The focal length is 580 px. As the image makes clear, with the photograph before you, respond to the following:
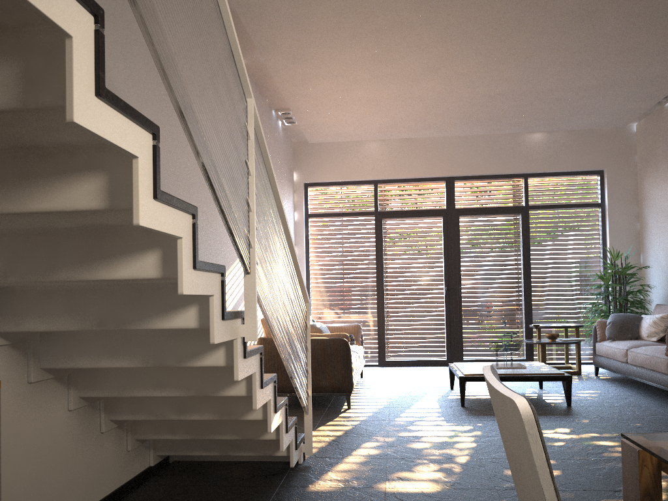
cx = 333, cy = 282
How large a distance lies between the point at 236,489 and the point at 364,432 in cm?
153

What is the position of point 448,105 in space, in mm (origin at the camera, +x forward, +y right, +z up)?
(7127, 1412, 2183)

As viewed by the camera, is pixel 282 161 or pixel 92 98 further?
pixel 282 161

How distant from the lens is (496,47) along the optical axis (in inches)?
217

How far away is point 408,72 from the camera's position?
607 cm

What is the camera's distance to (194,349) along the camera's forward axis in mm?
2371

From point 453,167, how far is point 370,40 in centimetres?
385

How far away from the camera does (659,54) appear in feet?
18.8

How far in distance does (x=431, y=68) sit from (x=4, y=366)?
5042 mm

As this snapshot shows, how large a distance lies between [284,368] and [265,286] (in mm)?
3129

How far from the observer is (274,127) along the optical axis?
7626 mm

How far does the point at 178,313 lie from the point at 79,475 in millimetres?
1254

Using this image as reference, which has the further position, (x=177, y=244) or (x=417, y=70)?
(x=417, y=70)

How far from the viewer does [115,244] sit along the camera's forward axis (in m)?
1.80

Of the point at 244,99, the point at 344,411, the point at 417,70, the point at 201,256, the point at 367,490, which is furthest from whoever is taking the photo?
the point at 417,70

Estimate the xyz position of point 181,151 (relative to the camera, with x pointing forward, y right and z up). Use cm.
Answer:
(422, -111, 96)

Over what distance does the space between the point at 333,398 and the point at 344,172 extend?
410cm

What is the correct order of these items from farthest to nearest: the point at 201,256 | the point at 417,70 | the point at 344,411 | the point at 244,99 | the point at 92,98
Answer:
1. the point at 417,70
2. the point at 344,411
3. the point at 201,256
4. the point at 244,99
5. the point at 92,98

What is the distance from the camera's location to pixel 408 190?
9.05 metres

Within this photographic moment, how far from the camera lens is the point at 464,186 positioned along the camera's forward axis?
8.96m

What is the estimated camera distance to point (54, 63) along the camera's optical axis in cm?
121

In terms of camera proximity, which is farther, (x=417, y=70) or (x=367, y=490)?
(x=417, y=70)

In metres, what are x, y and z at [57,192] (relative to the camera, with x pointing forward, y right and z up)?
(1.51, -0.72, 0.24)
